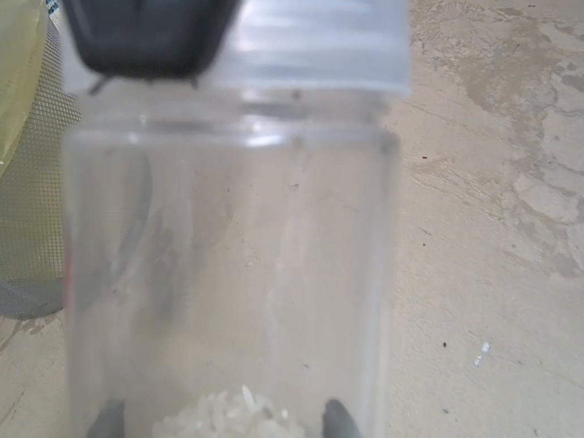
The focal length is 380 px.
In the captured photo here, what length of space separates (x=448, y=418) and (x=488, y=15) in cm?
36.2

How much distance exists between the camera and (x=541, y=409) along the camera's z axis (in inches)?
9.76

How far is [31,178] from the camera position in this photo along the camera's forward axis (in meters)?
0.247

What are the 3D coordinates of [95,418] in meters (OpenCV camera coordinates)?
(-0.032, 0.030, 0.060)

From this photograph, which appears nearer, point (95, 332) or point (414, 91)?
point (95, 332)

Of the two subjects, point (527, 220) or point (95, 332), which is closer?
point (95, 332)

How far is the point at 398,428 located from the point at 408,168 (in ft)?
0.599

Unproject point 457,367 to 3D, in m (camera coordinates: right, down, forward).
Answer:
(0.098, 0.083, 0.264)

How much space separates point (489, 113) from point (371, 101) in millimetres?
335

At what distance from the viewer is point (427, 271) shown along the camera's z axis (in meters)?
0.296

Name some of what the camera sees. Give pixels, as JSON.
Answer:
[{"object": "clear jar", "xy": [231, 226]}]

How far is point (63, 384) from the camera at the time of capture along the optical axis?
0.306m

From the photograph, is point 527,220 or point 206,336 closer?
point 206,336

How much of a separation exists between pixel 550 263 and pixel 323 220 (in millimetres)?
273

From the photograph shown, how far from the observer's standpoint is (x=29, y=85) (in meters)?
0.213

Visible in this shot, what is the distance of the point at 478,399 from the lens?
0.835 feet

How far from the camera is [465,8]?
423 millimetres

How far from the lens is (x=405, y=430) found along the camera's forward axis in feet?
0.828
